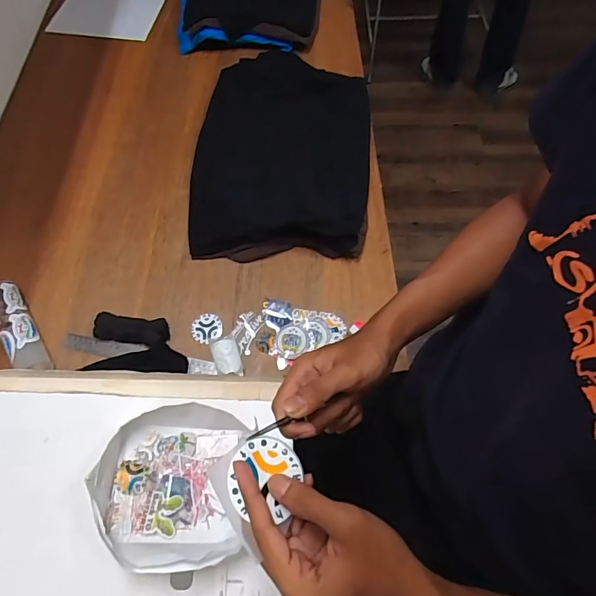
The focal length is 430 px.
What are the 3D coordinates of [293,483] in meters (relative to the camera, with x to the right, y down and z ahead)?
(-0.005, 0.136, 0.337)

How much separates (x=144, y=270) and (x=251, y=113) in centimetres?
43.1

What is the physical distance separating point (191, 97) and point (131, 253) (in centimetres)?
45.2

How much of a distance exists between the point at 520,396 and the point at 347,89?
815 mm

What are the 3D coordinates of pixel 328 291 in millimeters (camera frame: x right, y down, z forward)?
(53, -19, 820)

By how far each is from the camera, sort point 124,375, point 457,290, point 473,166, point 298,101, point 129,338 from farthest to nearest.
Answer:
1. point 473,166
2. point 298,101
3. point 129,338
4. point 124,375
5. point 457,290

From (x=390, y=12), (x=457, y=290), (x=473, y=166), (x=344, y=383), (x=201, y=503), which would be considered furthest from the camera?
(x=390, y=12)

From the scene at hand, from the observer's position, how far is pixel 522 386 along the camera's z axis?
0.350m

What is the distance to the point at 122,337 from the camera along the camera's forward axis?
750 mm

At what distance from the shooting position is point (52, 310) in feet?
2.548

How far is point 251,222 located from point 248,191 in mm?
99

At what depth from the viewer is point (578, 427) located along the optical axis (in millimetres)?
297

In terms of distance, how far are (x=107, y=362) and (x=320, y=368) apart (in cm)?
48.9

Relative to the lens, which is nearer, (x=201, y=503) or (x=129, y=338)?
(x=201, y=503)

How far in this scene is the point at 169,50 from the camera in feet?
3.612

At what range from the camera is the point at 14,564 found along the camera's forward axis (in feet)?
1.578

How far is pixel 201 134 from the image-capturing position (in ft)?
2.960

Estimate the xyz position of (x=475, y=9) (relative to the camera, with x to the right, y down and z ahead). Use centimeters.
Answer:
(91.1, -150.6, 213.2)

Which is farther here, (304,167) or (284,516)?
(304,167)

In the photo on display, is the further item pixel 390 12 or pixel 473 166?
pixel 390 12

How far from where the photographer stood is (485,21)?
215.3 centimetres

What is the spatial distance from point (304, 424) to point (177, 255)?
1.787 ft

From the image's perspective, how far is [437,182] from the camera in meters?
1.926
